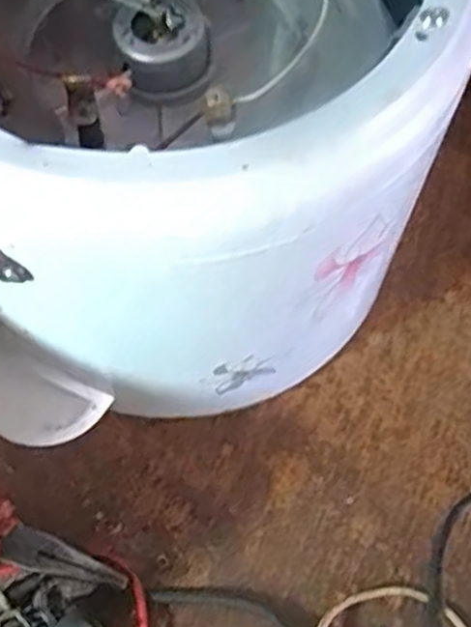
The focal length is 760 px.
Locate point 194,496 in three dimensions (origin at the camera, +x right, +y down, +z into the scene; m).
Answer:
(-0.021, 0.096, 0.396)

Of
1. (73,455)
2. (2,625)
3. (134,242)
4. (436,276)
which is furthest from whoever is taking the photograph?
(436,276)

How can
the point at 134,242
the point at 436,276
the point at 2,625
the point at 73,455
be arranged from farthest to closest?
the point at 436,276
the point at 73,455
the point at 2,625
the point at 134,242

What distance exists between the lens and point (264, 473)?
40.2 cm

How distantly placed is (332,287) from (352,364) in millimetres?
112

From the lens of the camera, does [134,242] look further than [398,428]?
No

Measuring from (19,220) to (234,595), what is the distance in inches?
8.67

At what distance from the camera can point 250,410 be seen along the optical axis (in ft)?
1.363

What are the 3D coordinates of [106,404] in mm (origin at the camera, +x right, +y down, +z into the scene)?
(-66, 46, 386)

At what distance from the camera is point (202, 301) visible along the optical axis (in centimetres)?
28.6

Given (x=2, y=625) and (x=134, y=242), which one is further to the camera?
(x=2, y=625)

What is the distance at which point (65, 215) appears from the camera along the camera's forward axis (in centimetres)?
24.8

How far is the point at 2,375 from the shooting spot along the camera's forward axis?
38.3 centimetres

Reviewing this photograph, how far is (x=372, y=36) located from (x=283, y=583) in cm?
26.2

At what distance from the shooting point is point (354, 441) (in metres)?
0.409

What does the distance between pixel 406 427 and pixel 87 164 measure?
0.245 m

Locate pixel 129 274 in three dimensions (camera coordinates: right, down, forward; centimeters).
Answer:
(-3.7, -1.3, 26.5)

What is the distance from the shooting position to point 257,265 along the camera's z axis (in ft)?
0.897

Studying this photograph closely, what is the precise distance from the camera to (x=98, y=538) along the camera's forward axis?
0.384 m

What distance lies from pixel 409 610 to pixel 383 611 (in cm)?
1.3

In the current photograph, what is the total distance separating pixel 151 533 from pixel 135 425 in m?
0.059

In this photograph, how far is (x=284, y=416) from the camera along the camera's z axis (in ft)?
1.361
